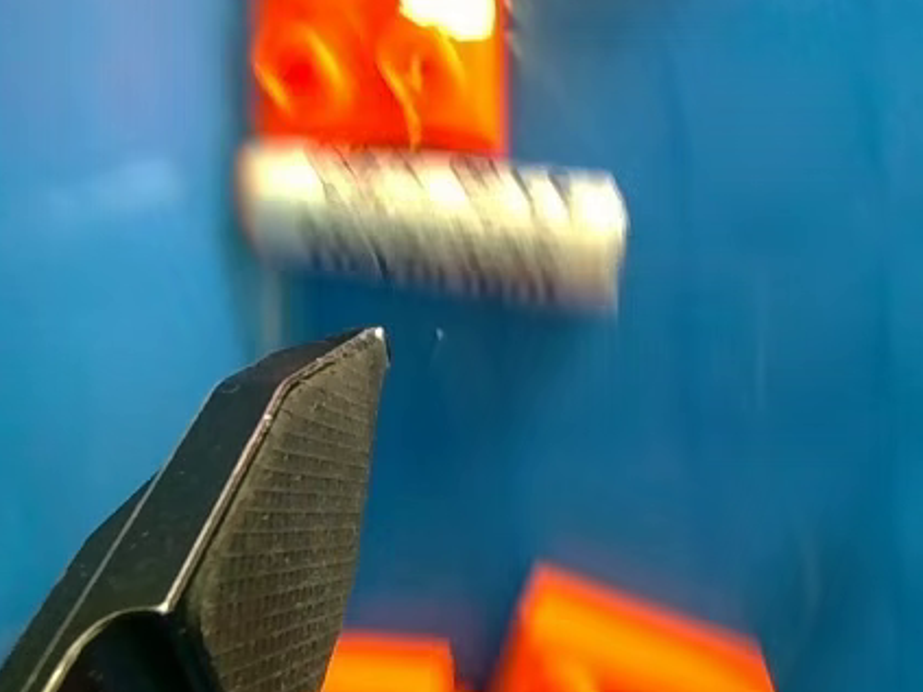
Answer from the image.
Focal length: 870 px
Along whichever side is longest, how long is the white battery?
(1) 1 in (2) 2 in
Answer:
2
